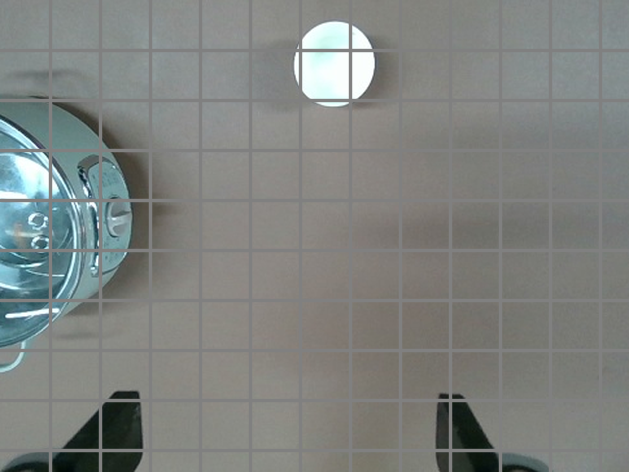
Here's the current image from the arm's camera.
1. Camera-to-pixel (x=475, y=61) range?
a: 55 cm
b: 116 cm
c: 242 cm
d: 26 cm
a
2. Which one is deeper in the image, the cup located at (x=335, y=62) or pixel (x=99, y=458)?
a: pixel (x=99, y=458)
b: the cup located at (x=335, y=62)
b
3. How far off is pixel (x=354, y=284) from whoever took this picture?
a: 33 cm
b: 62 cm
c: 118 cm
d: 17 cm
b
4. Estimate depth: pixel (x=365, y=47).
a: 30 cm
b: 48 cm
b
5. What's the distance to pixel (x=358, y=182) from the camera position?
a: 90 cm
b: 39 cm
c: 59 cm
c
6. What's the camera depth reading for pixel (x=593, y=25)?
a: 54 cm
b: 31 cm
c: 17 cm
a
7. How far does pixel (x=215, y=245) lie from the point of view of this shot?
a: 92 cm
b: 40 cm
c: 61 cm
c
